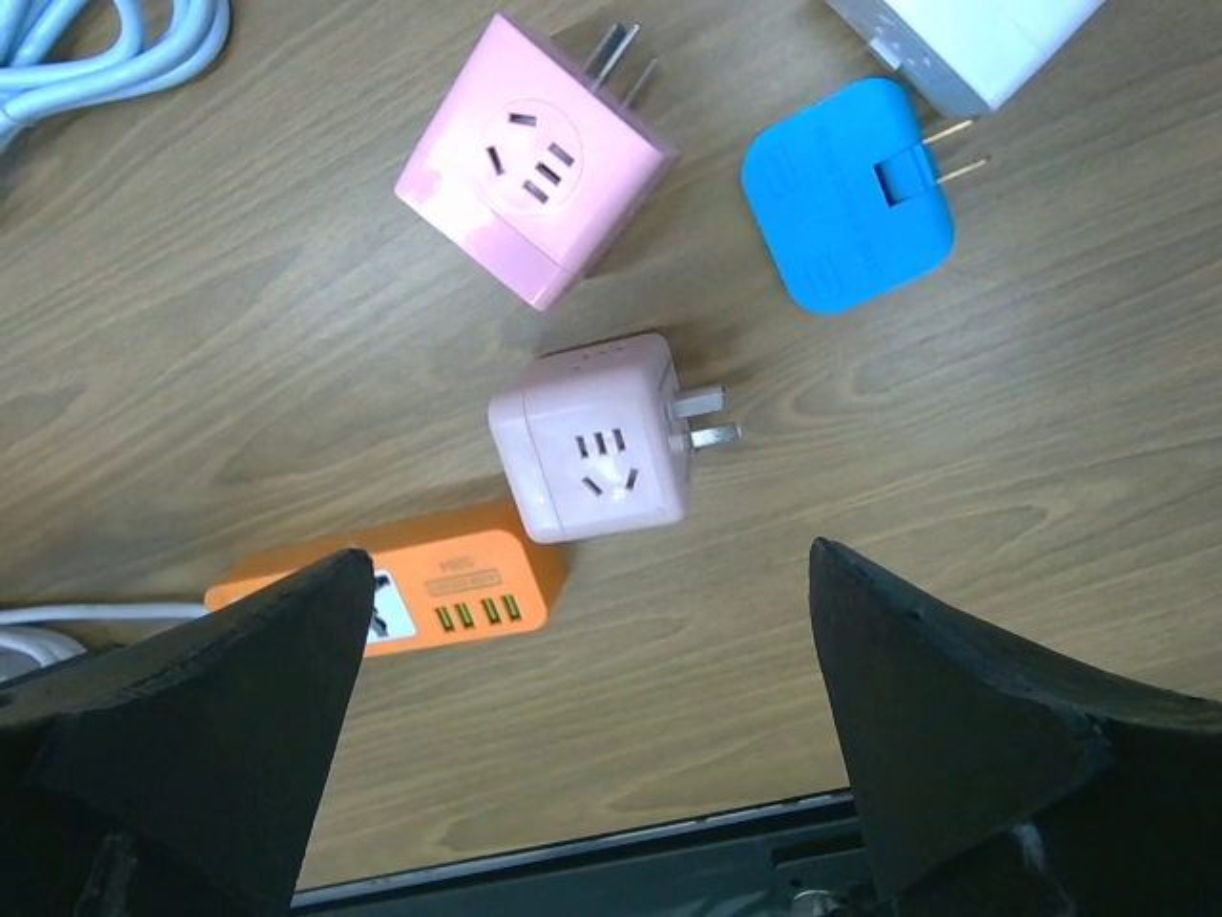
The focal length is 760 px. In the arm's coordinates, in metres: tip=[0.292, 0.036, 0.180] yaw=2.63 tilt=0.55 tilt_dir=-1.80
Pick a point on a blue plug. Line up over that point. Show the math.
Blue plug: pixel (844, 191)
Where the gripper would land: (650, 421)
Offset right in the picture ≈ 0.058 m
Offset up in the picture ≈ 0.068 m
Picture right, in the arm's axes = (cos(yaw), sin(yaw)) = (cos(2.63), sin(2.63)) = (-0.872, 0.490)
Picture up, in the arm's axes = (-sin(yaw), cos(yaw)) = (-0.490, -0.872)
Move = offset right × picture right + offset up × picture up = 0.058 × (-0.872, 0.490) + 0.068 × (-0.490, -0.872) = (-0.084, -0.031) m
New position = tip + move = (0.292, 0.036) + (-0.084, -0.031) = (0.208, 0.005) m
Distance to move = √((-0.084)² + (-0.031)²) = 0.090 m
Lined up before moving (within 0.02 m)? 0.090 ≥ 0.02, so no
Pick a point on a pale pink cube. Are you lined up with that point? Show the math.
Pale pink cube: pixel (596, 461)
Where the gripper would land: (650, 421)
Offset right in the picture ≈ -0.017 m
Offset up in the picture ≈ -0.014 m
Picture right, in the arm's axes = (cos(yaw), sin(yaw)) = (cos(2.63), sin(2.63)) = (-0.872, 0.490)
Picture up, in the arm's axes = (-sin(yaw), cos(yaw)) = (-0.490, -0.872)
Move = offset right × picture right + offset up × picture up = -0.017 × (-0.872, 0.490) + (-0.014) × (-0.490, -0.872) = (0.022, 0.004) m
New position = tip + move = (0.292, 0.036) + (0.022, 0.004) = (0.314, 0.040) m
Distance to move = √(0.022² + 0.004²) = 0.022 m
Lined up (within 0.02 m)? 0.022 ≥ 0.02, so no
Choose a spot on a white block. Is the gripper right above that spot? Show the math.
White block: pixel (965, 39)
Where the gripper would land: (650, 421)
Offset right in the picture ≈ 0.080 m
Offset up in the picture ≈ 0.103 m
Picture right, in the arm's axes = (cos(yaw), sin(yaw)) = (cos(2.63), sin(2.63)) = (-0.872, 0.490)
Picture up, in the arm's axes = (-sin(yaw), cos(yaw)) = (-0.490, -0.872)
Move = offset right × picture right + offset up × picture up = 0.080 × (-0.872, 0.490) + 0.103 × (-0.490, -0.872) = (-0.120, -0.051) m
New position = tip + move = (0.292, 0.036) + (-0.120, -0.051) = (0.172, -0.015) m
Distance to move = √((-0.120)² + (-0.051)²) = 0.130 m
Lined up (within 0.02 m)? 0.130 ≥ 0.02, so no
